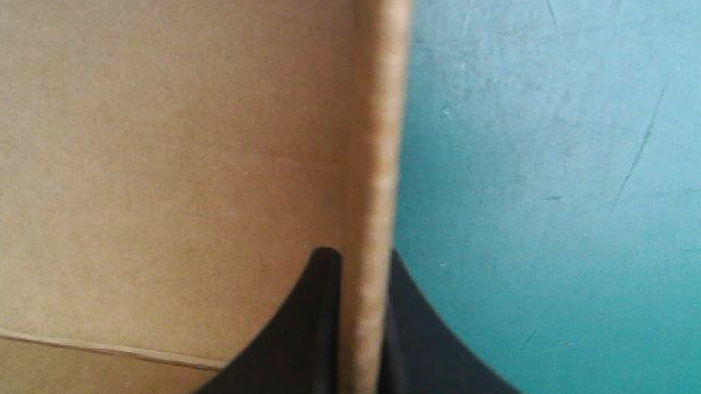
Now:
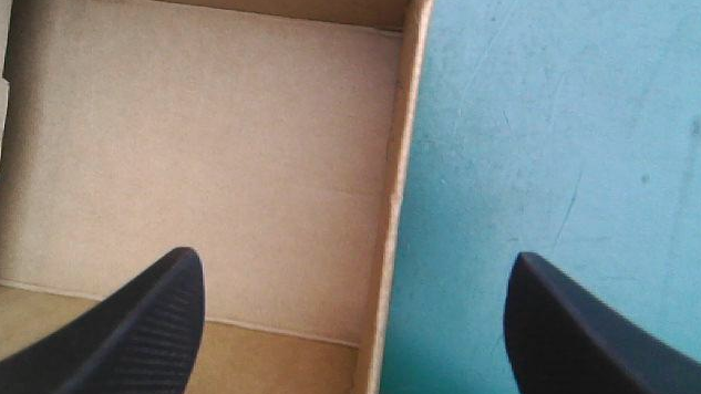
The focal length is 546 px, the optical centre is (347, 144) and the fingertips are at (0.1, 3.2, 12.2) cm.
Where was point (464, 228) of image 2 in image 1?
[478, 184]
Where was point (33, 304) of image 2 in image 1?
out of view
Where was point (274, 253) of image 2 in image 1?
[182, 255]
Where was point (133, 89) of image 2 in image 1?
out of view
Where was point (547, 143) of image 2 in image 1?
[613, 44]
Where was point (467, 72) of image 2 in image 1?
out of view
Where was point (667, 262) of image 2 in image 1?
out of view
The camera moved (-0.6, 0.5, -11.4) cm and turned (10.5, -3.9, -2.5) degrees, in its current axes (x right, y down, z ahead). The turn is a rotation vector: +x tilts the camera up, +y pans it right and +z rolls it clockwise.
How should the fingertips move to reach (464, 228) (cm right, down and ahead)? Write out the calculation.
Same point in image 1: (478, 184)
Lens distortion: small
Corrected for the turn = (478, 184) rotated by (-10.5, 3.9, 2.5) degrees = (519, 296)
Parallax in y = 296 - 228 = 68 px
Pixels from centre = 296 - 144 = 152 px
Depth = (focal length * move down - pixels from centre * move ahead) / parallax = (546 * 0.5 - 152 * (-11.4)) / 68 = (273 - (-1732.8)) / 68 = 2005.8 / 68 = 29.5 cm
Right of the camera = (x - centre x) * depth / focal length = (464 - 347) * 29.5 / 546 = 6.3 cm
Down from the camera = (y - centre y) * depth / focal length = (228 - 144) * 29.5 / 546 = 4.5 cm
From the fingertips = (right, down, depth) - fingertips = (6.3, 4.5, 29.5) - (0.1, 3.2, 12.2) = (6.2, 1.3, 17.3) cm
Between the fingers? no
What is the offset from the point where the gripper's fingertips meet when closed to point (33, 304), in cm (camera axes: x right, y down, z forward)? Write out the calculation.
Same point in image 1: out of view, so can't triangulate
Depth by eye: about 29.8 cm
Right of the camera: about -16.9 cm
Down from the camera: about 8.7 cm
From the fingertips = (right, down, depth) - fingertips = (-16.9, 8.7, 29.8) - (0.1, 3.2, 12.2) = (-17.0, 5.5, 17.6) cm
Between the fingers? no
